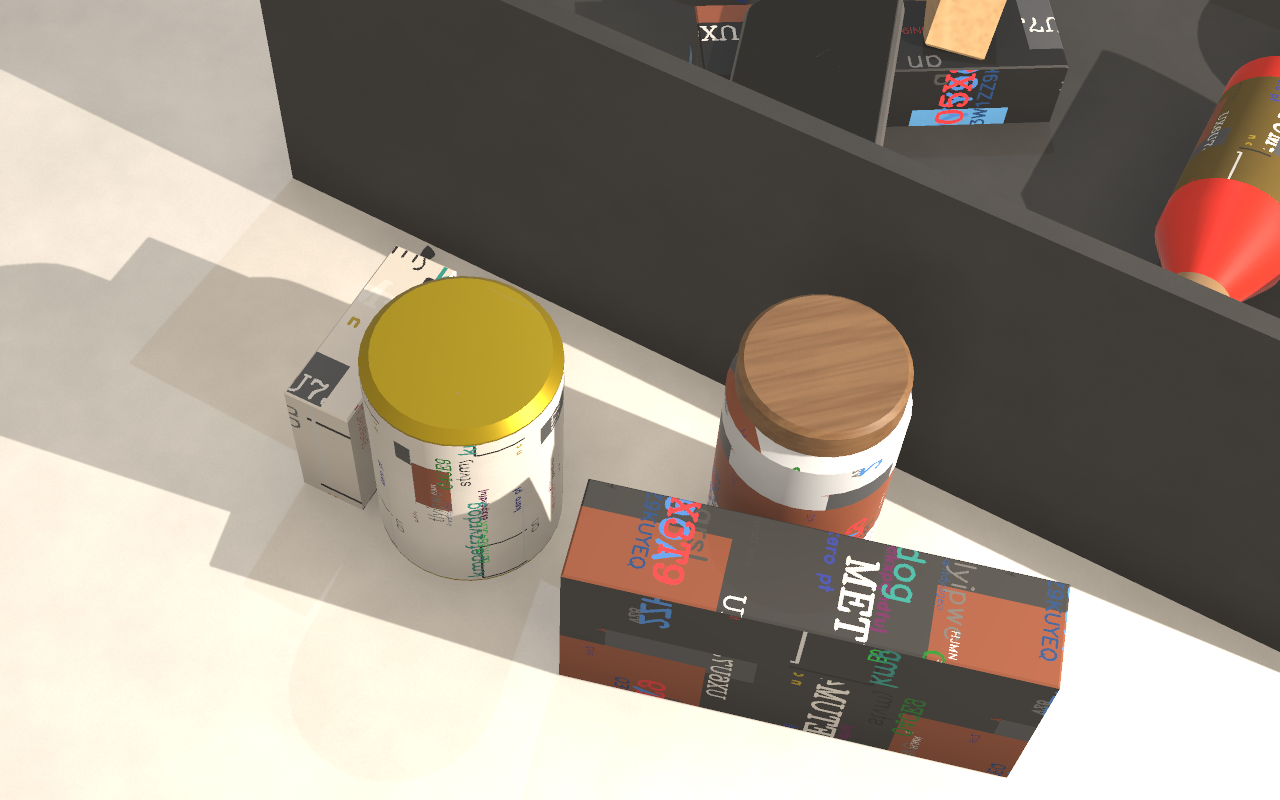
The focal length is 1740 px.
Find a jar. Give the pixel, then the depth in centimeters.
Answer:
(814, 416), 58.6 centimeters

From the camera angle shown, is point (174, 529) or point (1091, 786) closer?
point (1091, 786)

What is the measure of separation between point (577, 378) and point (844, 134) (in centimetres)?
19.3

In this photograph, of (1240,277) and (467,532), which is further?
(1240,277)

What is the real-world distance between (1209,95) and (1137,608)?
0.956 feet

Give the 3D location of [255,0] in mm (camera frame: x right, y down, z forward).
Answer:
(-192, -199, 869)

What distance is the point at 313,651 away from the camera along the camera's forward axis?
26.65 inches

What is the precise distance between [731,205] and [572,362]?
13.0 centimetres

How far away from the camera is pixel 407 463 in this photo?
627 mm

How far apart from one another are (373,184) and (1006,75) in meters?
0.297

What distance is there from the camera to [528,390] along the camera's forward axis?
616 mm

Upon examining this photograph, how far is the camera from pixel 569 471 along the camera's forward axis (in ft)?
2.384

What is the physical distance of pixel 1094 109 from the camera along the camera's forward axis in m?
0.849

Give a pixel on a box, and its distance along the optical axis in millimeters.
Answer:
(809,628), 599 millimeters

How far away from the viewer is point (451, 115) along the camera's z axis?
0.707 metres

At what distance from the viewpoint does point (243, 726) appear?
25.94 inches

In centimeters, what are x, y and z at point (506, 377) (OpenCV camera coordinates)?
(-4.7, -0.8, 61.9)

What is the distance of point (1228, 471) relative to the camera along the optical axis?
629mm

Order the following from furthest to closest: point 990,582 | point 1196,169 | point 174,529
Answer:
point 1196,169 > point 174,529 > point 990,582
